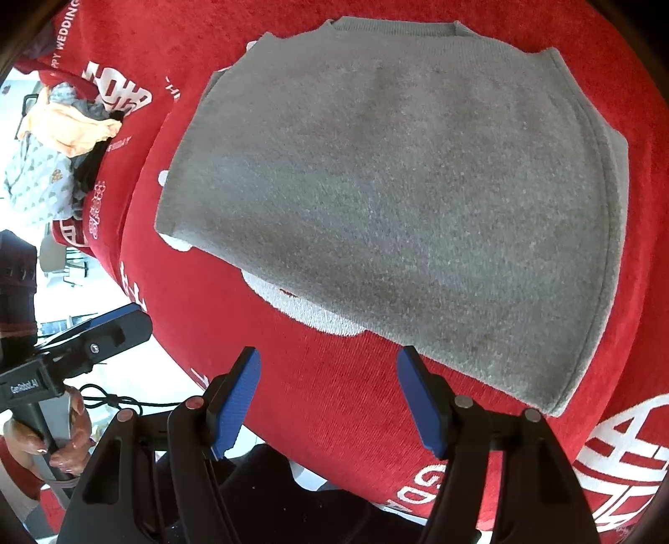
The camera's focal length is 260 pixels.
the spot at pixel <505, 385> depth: 117 millimeters
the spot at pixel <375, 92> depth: 155 millimeters
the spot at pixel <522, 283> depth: 116 millimeters
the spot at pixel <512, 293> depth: 118 millimeters
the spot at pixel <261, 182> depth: 193 millimeters
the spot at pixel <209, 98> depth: 237 millimeters
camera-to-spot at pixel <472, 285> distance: 129 millimeters
